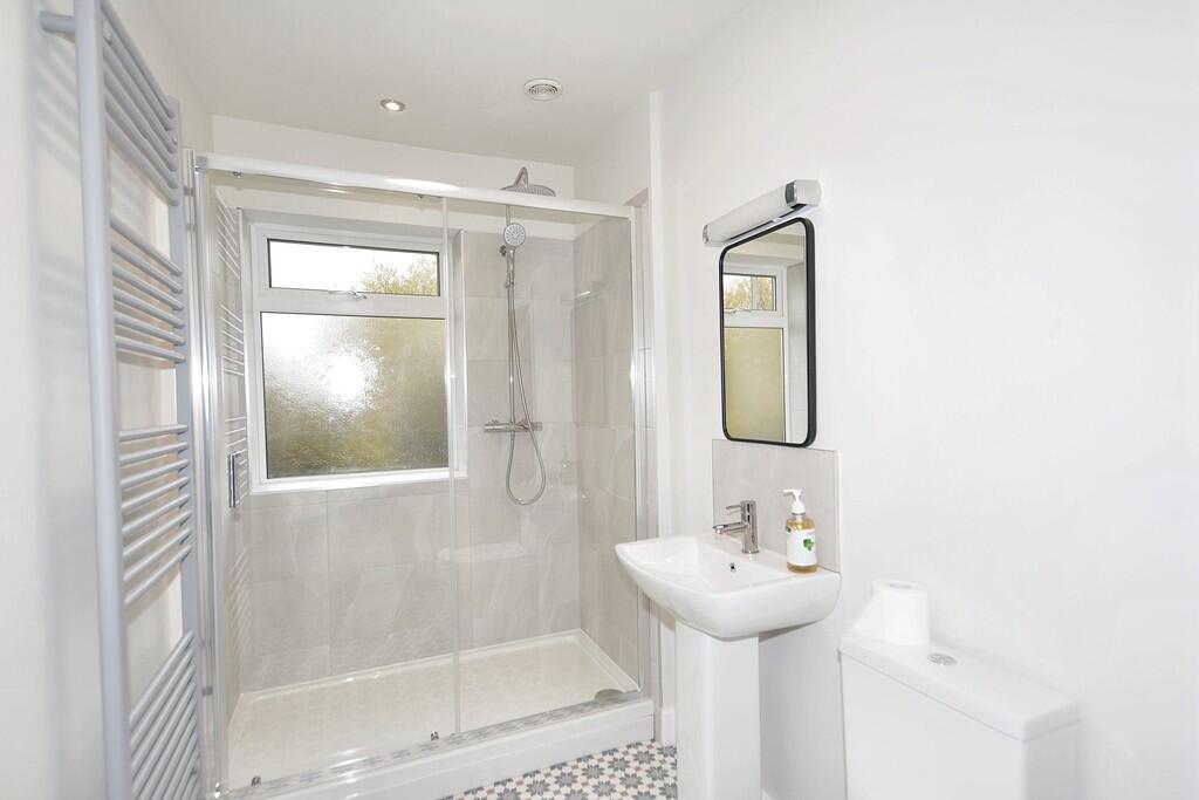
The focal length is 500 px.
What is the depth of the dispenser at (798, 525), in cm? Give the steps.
Edge pixels: (799, 489), (802, 573)
Real size ≈ 20.8 cm
Size in pixels = √((802 - 799)² + (573 - 489)²) = 84 px
Depth = focal length × real size / size in pixels = 500 × 20.8 / 84 = 123.8 cm
